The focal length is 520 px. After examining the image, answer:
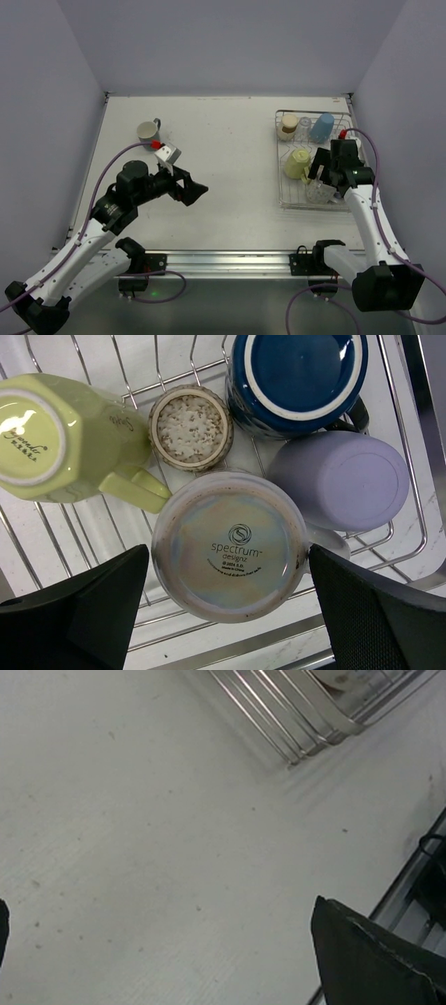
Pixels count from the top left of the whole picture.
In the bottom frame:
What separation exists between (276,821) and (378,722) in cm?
19.5

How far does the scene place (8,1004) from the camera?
0.324 metres

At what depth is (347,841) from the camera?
1.633ft

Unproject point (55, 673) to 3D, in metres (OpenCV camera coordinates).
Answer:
(-0.141, -0.138, 0.430)

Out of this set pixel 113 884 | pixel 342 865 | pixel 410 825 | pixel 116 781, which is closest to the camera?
pixel 113 884

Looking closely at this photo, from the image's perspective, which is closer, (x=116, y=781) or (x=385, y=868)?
(x=116, y=781)

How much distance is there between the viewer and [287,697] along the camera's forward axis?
1.753 ft

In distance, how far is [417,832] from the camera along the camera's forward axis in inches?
21.34

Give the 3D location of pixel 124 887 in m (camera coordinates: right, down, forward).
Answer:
(-0.074, 0.037, 0.388)

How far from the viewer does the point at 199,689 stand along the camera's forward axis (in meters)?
0.490

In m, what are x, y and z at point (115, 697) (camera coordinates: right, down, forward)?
(-0.093, -0.121, 0.447)

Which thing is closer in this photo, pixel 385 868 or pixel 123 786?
pixel 123 786

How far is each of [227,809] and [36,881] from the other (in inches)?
6.84

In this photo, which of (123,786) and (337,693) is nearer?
(123,786)

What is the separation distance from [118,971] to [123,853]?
8.9cm

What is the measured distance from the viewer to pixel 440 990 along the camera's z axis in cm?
9.0

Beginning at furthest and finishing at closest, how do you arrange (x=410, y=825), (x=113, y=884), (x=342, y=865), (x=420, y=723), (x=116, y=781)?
(x=420, y=723)
(x=410, y=825)
(x=342, y=865)
(x=116, y=781)
(x=113, y=884)

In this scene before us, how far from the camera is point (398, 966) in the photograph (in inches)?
4.06

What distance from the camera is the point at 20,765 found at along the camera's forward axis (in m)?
0.388

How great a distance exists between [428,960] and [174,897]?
0.307 meters

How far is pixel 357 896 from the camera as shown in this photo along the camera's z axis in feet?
1.572

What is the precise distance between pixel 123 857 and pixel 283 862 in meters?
0.143

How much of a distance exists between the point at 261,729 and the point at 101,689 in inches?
6.04
